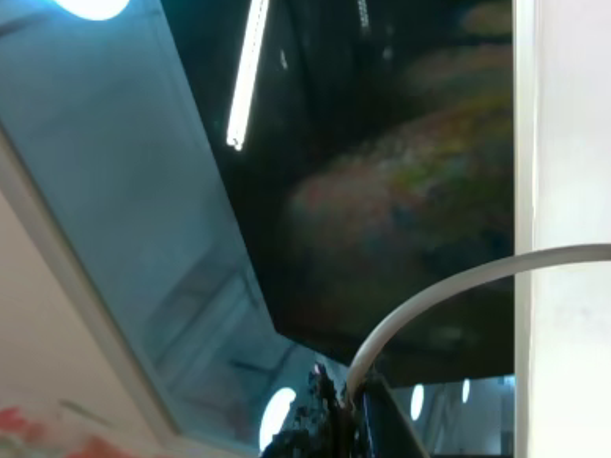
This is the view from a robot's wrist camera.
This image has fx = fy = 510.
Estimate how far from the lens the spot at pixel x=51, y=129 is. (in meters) ~1.069 m
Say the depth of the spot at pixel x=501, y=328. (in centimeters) ~75.1 cm
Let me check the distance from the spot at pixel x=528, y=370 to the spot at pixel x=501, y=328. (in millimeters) ~73 mm
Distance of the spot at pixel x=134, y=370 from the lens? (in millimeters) ~1335 mm
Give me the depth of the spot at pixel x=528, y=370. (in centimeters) ~70.2 cm
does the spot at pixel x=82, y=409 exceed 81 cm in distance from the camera yep
